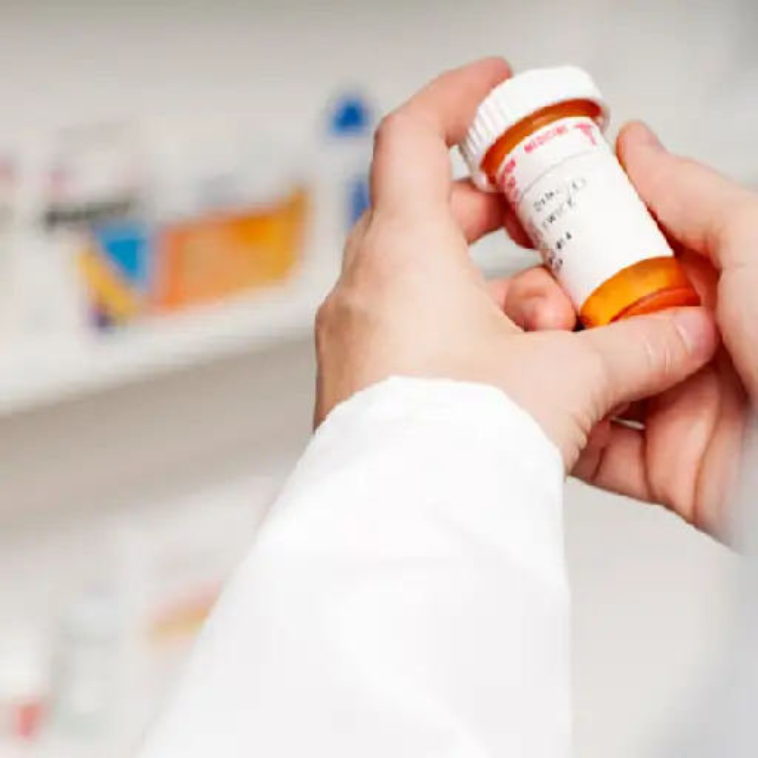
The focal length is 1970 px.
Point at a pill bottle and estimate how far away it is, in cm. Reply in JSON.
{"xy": [575, 194], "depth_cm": 53.4}
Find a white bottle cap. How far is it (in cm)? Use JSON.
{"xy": [523, 107], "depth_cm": 54.0}
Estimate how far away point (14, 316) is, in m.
0.678
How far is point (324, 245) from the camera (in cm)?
75.6
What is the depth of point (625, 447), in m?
0.593
